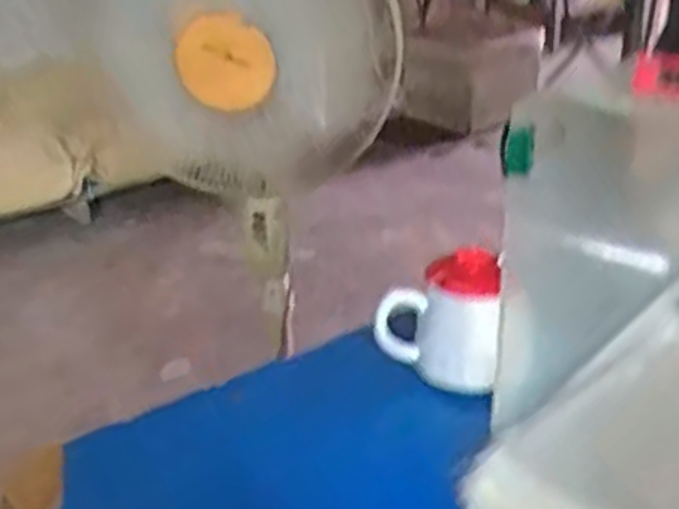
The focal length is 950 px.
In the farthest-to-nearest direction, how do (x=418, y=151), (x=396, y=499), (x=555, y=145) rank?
(x=418, y=151)
(x=396, y=499)
(x=555, y=145)

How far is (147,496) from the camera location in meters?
0.818

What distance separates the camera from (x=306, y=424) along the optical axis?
2.672ft

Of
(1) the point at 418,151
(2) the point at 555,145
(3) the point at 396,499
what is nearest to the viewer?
(2) the point at 555,145

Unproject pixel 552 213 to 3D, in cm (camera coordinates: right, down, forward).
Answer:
(15.1, -2.9, 67.1)

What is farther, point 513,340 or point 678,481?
point 678,481

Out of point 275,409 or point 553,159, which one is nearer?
point 553,159

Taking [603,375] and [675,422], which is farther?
[675,422]

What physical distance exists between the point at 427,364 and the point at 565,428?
123 mm

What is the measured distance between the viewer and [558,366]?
72.9 cm

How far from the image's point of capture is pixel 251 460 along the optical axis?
81.8cm

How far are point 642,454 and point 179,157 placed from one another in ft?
5.506

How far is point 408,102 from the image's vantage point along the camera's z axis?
2.723 meters

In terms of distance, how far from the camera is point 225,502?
0.831m

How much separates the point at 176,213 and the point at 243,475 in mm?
1932

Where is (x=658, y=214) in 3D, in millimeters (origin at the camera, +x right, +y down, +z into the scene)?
(292, -36, 862)

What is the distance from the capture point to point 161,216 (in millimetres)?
2634

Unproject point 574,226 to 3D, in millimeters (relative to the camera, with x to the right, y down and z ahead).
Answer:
(176, -21, 708)

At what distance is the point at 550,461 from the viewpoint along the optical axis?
0.709 meters

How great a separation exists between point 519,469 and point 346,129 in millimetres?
945

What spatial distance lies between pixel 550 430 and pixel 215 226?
2.080 meters

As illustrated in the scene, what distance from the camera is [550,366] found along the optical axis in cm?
72.3

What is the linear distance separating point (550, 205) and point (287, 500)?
1.206 ft
